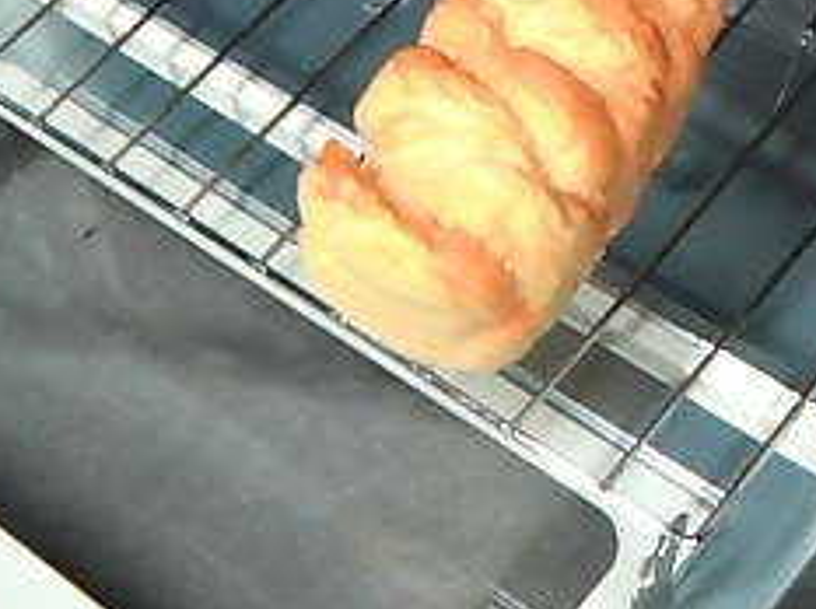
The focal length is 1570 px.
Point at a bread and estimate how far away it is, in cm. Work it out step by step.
Position in the image: (520, 127)
Opposite edges: (416, 45), (631, 207)
Size in the image = sqrt((631 - 416)^2 + (207 - 45)^2) = 269 px
True size ≈ 5.5 cm
Depth = focal length * true size / size in the image = 1570 * 5.5 / 269 = 32.1 cm
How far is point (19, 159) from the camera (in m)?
0.470
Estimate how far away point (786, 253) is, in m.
0.415
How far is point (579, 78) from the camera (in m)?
0.315
